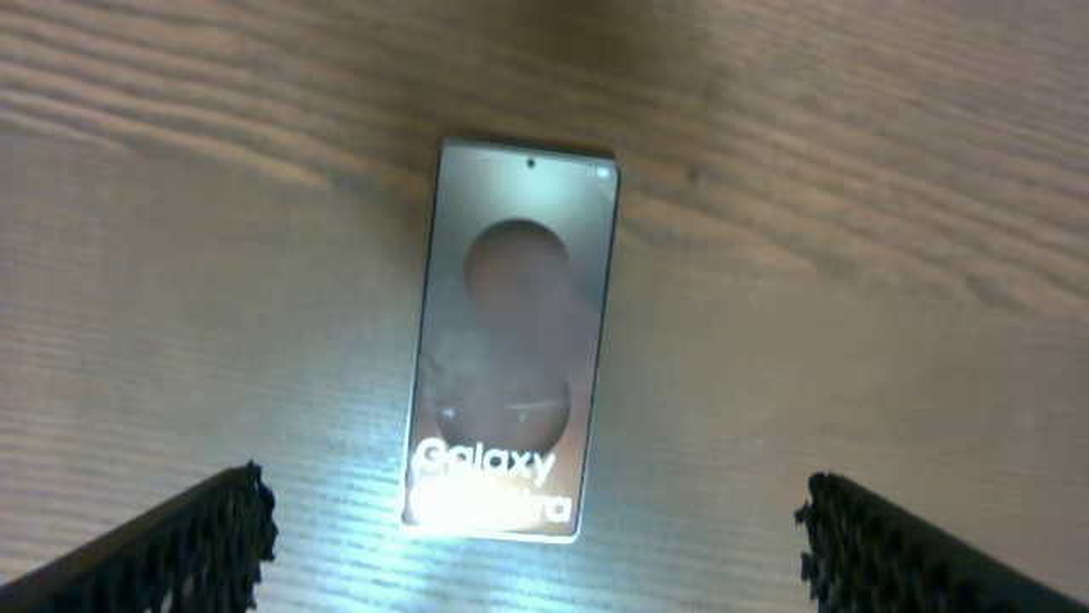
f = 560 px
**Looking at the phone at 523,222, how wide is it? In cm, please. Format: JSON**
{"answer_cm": 7.5}

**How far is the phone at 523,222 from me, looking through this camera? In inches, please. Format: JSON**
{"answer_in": 9.0}

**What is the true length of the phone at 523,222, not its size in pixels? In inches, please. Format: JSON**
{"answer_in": 6.5}

